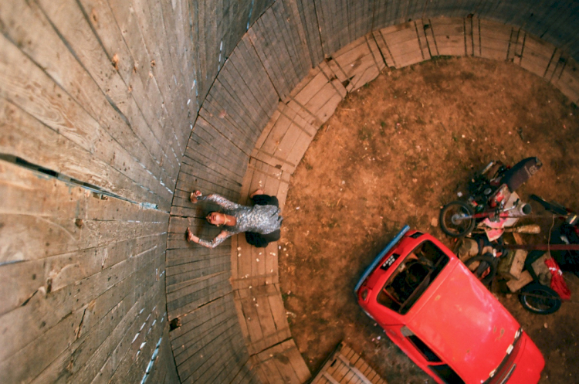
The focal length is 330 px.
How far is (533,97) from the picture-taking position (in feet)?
26.1

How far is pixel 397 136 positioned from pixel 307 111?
79.1 inches

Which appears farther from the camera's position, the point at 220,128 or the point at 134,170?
the point at 220,128

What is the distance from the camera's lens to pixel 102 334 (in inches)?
105

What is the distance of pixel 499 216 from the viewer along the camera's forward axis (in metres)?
6.45

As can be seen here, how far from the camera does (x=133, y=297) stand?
328 cm

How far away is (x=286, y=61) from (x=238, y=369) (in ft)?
17.0

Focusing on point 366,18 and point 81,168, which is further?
point 366,18

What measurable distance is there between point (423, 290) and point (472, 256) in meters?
2.16

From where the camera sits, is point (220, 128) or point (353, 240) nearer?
point (220, 128)

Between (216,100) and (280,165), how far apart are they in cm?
206

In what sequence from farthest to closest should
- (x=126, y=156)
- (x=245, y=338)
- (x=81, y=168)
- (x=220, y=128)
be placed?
1. (x=245, y=338)
2. (x=220, y=128)
3. (x=126, y=156)
4. (x=81, y=168)

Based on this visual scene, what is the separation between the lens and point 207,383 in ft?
15.3

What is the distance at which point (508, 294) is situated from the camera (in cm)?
734

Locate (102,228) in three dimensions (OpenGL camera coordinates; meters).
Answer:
(-1.44, -0.28, -2.56)

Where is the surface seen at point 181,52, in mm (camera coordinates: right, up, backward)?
(-1098, 1424, -3404)

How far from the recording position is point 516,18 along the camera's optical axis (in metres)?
8.11

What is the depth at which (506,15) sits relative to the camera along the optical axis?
26.4 feet

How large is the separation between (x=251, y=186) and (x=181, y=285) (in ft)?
7.18

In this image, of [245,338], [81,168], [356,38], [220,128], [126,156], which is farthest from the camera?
[356,38]

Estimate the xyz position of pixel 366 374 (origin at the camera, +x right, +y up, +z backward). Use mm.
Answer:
(1507, -3574, -6551)

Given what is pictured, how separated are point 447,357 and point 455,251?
2.42 metres

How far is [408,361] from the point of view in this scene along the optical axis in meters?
6.93
